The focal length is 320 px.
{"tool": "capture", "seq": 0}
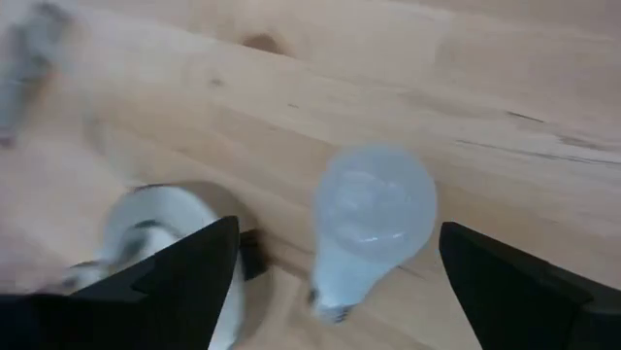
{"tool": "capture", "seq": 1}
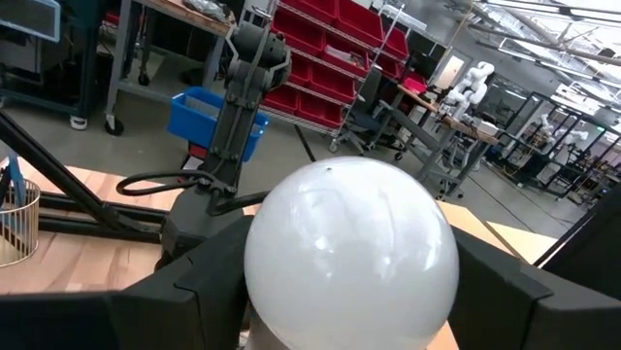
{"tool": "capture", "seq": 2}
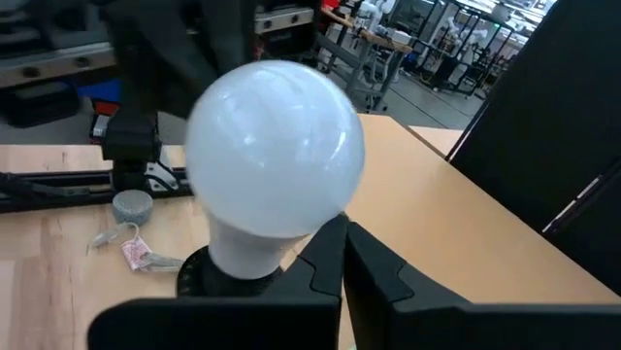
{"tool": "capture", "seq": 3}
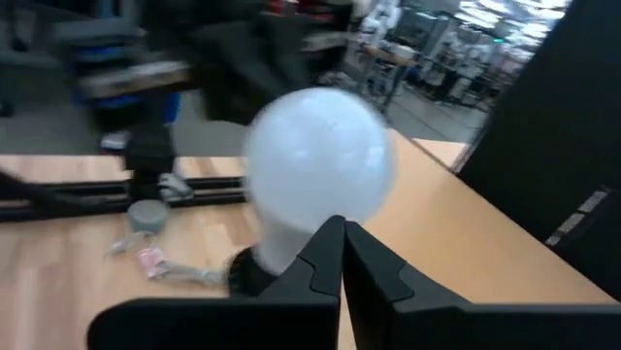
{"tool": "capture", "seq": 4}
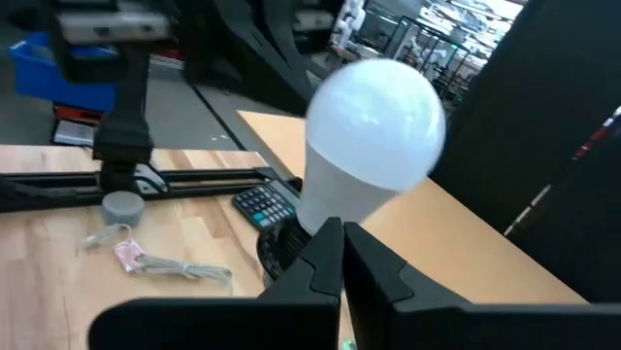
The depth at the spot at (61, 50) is 153 mm.
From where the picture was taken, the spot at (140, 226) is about 549 mm away.
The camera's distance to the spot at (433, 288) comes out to 61 mm.
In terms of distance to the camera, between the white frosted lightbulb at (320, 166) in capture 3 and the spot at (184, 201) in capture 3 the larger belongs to the spot at (184, 201) in capture 3.
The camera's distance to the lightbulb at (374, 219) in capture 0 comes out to 136 mm.
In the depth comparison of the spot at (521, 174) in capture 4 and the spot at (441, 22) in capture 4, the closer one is the spot at (521, 174) in capture 4.
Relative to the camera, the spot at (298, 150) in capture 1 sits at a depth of 3312 mm.
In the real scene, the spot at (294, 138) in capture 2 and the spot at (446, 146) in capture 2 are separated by 1738 mm, point to point.
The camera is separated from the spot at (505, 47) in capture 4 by 1211 mm.
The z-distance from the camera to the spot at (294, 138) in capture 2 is 93 mm.
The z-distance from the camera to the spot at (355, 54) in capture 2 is 3459 mm.
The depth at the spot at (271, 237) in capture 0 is 213 mm.
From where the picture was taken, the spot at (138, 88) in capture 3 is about 170 mm away.
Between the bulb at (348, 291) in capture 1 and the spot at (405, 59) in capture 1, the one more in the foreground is the bulb at (348, 291) in capture 1.
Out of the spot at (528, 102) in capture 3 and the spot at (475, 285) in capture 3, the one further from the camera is the spot at (528, 102) in capture 3.
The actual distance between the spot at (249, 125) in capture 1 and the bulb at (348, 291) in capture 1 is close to 329 mm.
